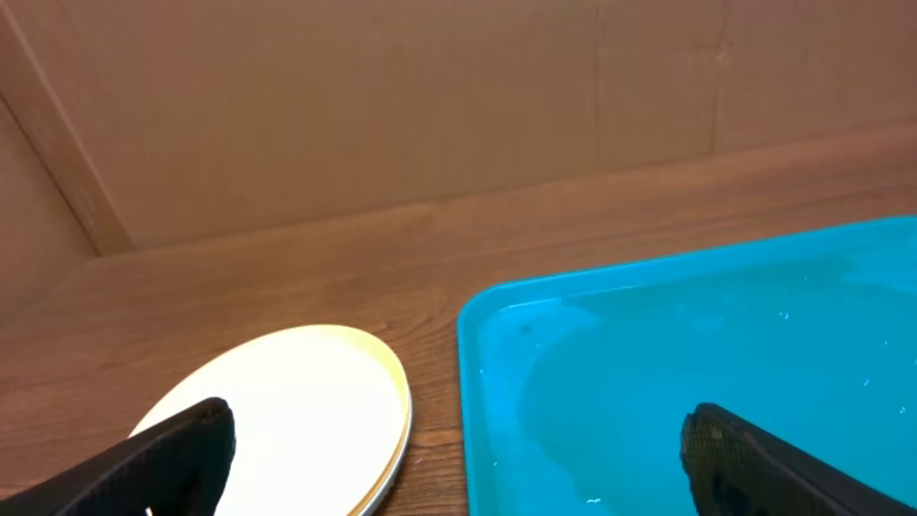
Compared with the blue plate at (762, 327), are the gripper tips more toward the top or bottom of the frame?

The gripper tips are nearer the bottom of the frame than the blue plate at (762, 327).

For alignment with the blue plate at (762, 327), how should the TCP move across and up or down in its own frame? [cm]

It's 21.0 centimetres to the right and 11.1 centimetres down in the gripper's frame.

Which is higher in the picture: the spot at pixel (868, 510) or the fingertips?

The fingertips are higher in the picture.

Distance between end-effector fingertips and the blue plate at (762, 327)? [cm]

The gap is 30.8 centimetres.

